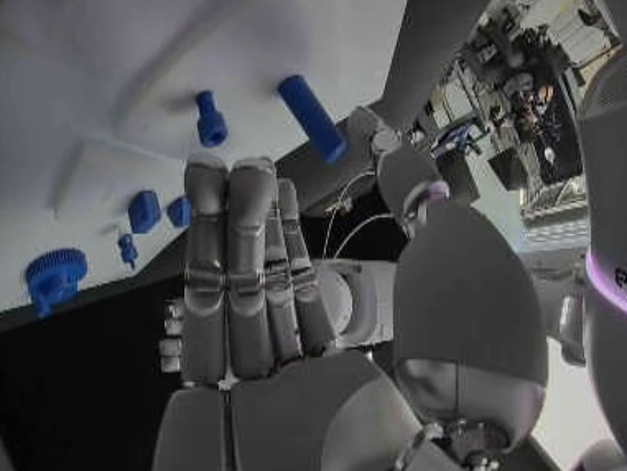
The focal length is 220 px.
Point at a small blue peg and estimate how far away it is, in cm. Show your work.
Position in the image: (209, 119)
Endpoints: (207, 90), (215, 147)
Size in the image = sqrt((215 - 207)^2 + (147 - 90)^2) = 58 px
Actual size ≈ 2.3 cm
Distance = focal length * actual size / size in the image = 220 * 2.3 / 58 = 8.7 cm
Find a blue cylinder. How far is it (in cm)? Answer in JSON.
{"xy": [310, 116], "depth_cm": 11.3}
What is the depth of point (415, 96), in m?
0.280
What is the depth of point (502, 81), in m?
1.769
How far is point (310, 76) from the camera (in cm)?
13.0
